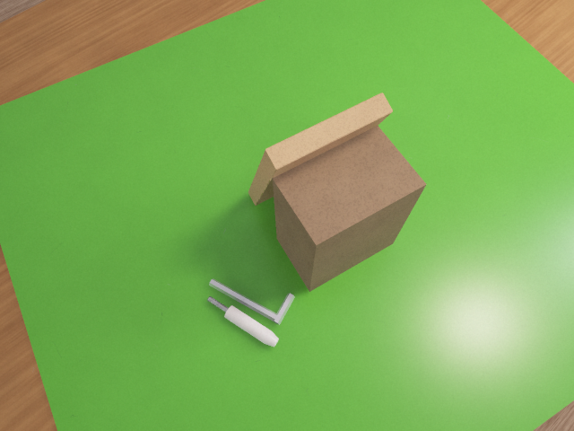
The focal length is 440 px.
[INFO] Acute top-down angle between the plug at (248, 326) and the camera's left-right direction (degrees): 32 degrees
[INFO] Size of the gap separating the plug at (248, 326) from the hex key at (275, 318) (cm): 0.5 centimetres
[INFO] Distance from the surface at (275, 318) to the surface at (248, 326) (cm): 2.0 centimetres
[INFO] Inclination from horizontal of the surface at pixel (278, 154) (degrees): 20 degrees
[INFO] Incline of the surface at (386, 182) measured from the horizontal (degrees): 0 degrees
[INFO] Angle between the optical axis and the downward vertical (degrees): 26 degrees
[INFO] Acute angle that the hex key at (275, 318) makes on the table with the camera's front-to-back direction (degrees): 60 degrees
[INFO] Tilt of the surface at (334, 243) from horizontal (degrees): 90 degrees
